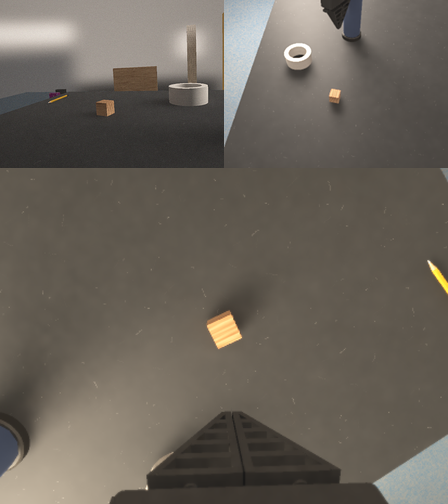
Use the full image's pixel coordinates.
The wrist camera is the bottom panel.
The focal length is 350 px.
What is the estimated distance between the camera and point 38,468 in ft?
1.680

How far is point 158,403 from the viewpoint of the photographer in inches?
19.51

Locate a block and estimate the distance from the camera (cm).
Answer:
[224,330], 44.1 cm

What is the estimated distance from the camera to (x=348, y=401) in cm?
50.6

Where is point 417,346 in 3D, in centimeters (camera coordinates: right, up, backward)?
(26.7, -1.5, -49.1)

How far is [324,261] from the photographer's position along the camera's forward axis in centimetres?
46.0

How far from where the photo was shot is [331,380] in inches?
19.58

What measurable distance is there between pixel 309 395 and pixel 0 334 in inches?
17.11

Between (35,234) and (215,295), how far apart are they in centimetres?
23.6

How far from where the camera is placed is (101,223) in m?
0.439

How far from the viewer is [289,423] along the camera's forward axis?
0.510 meters

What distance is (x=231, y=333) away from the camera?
44.2cm

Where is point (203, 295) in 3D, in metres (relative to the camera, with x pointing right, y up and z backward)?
(-0.027, 0.052, -0.464)
